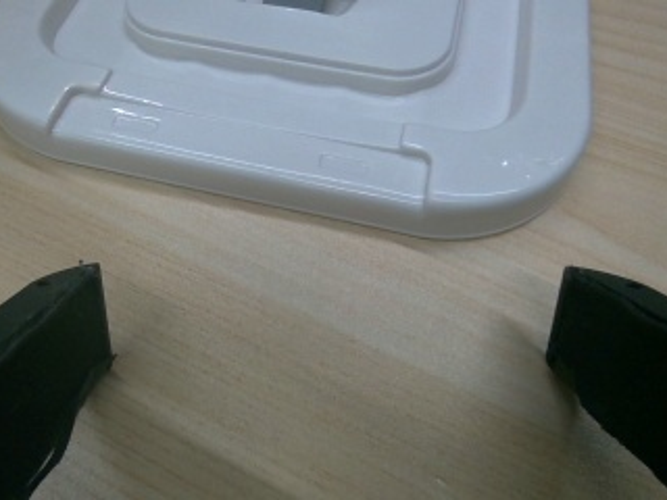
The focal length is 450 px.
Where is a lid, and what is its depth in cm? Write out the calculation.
Pixel: (294, 126)
Edge pixels: (1, 119), (588, 119)
Span in the image = 588 - 1 = 587 px
Real span ≈ 15.0 cm
Depth = focal length × real span / span in the image = 450 × 15.0 / 587 = 11.5 cm
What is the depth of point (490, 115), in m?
0.121
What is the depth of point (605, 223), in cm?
11.2
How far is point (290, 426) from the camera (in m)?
0.091
